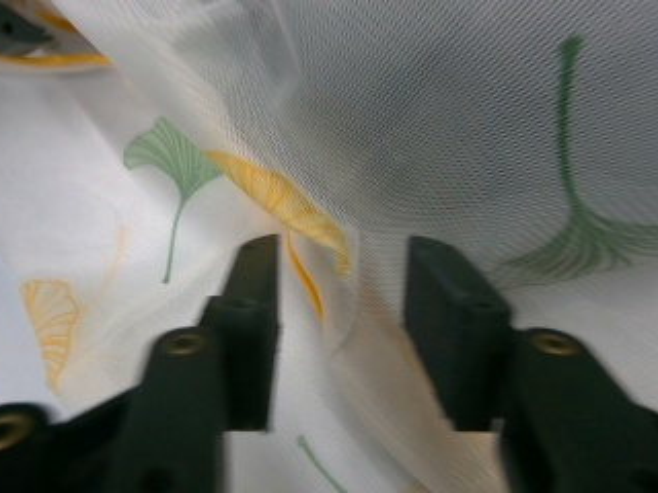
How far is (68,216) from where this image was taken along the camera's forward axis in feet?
0.50

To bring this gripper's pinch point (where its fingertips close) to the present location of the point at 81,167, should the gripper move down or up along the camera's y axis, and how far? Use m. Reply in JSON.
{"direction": "up", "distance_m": 0.035}

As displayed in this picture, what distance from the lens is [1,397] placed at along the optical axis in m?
0.15

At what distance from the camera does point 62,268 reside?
0.15 meters

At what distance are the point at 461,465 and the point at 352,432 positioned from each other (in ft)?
0.12

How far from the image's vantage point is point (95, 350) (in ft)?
0.47

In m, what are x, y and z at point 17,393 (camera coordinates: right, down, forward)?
(-0.106, 0.050, 0.146)

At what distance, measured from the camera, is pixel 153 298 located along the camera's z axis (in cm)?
14.3

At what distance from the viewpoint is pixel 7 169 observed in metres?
0.16

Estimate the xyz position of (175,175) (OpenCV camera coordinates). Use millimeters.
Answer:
(-52, -24, 150)

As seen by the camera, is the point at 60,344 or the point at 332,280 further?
the point at 60,344

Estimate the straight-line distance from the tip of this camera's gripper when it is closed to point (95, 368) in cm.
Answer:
9.1

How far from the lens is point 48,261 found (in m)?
0.15

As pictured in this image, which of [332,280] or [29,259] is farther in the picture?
[29,259]

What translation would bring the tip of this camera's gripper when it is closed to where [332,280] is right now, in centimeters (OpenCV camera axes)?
(-0.2, 0.3, 0.6)

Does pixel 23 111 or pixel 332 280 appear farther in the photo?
pixel 23 111

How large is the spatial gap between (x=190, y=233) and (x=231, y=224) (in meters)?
0.01

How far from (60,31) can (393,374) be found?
0.18 meters

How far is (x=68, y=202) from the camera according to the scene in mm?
154

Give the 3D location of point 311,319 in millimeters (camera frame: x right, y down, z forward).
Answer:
(-5, 20, 123)

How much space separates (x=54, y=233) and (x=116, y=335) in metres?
0.04

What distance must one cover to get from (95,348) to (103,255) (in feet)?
0.10

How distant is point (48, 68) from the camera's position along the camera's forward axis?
167 mm
